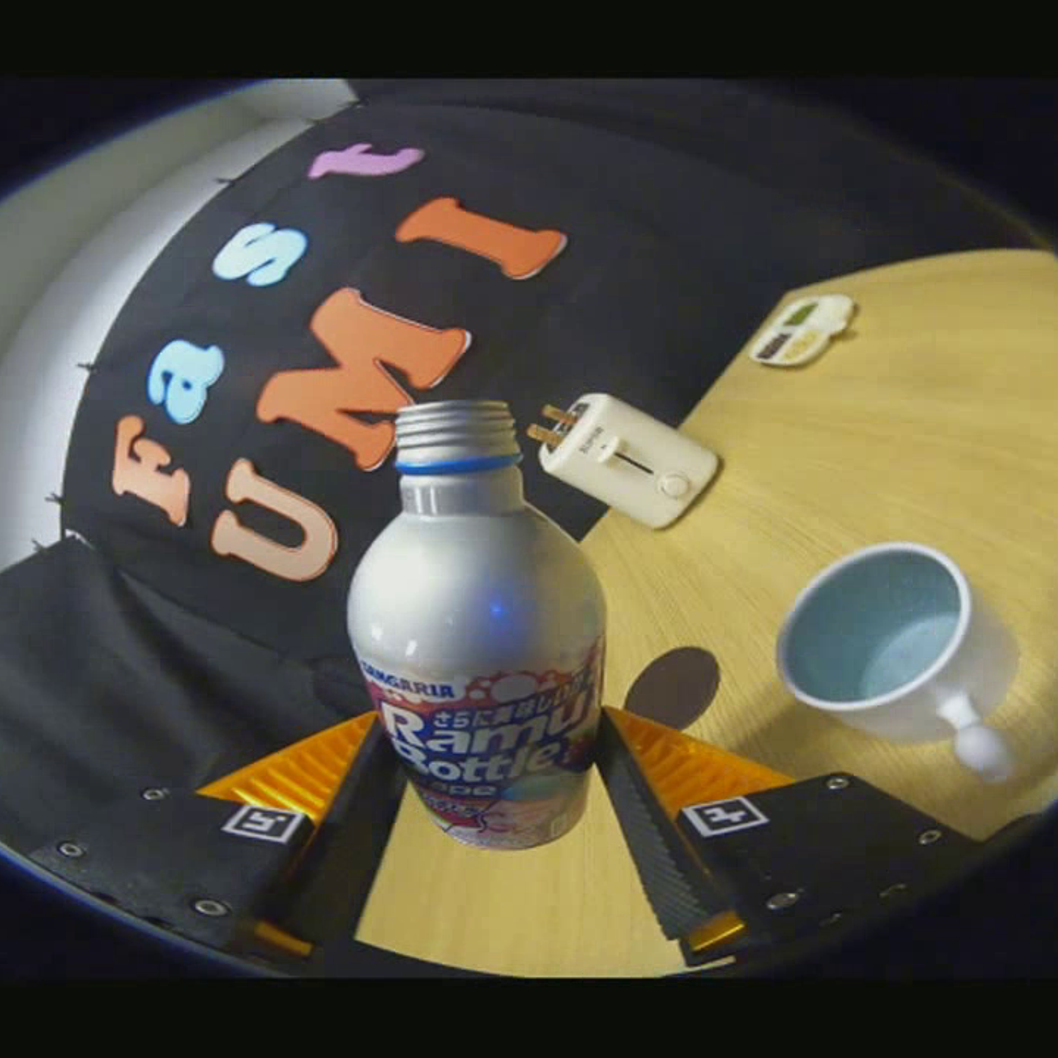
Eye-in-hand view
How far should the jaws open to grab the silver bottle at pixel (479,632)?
6.1 cm.
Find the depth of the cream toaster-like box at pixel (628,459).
49.6 cm.
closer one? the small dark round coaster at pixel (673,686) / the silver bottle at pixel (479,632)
The silver bottle.
